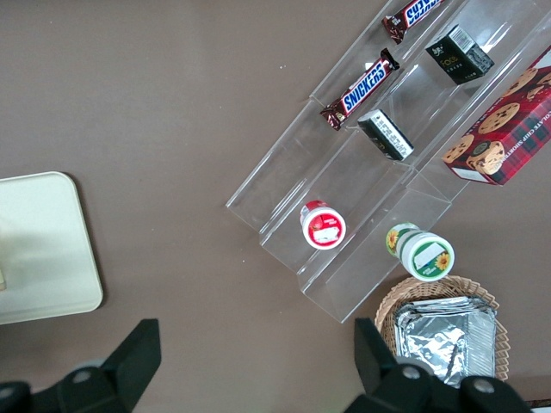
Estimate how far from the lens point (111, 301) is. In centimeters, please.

63.9

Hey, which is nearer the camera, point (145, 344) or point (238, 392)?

point (145, 344)

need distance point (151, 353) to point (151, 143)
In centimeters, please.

51.4

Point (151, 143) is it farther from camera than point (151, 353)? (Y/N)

Y

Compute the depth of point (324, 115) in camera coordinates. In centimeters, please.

52.5

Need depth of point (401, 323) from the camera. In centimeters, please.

60.1

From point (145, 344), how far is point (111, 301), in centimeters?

59.3

